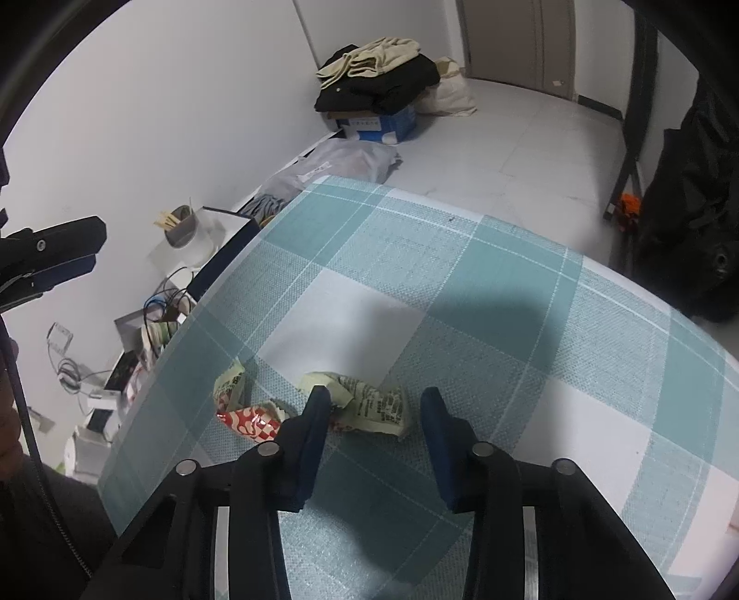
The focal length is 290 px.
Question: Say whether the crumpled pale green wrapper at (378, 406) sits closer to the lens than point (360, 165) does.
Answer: Yes.

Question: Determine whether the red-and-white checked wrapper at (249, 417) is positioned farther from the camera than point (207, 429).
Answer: No.

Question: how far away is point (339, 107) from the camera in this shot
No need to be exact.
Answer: 82cm.

